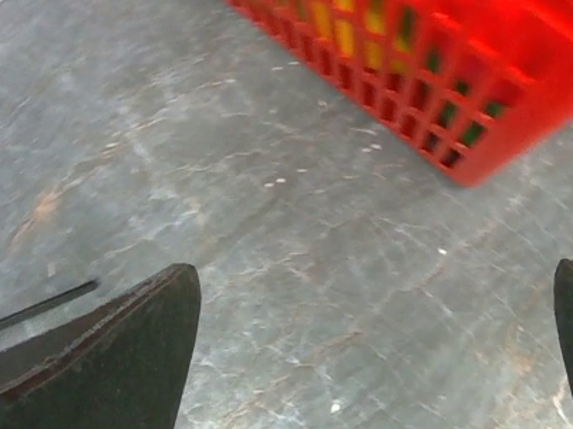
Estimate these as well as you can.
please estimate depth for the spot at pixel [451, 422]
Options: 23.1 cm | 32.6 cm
32.6 cm
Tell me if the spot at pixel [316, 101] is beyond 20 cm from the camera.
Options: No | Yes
Yes
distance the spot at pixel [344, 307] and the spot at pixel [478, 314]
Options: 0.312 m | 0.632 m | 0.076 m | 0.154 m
0.076 m
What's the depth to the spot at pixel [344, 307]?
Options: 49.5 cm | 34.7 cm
34.7 cm
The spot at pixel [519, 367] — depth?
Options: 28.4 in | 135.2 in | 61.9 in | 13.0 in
13.0 in
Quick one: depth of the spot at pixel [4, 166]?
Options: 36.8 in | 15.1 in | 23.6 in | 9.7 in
15.1 in
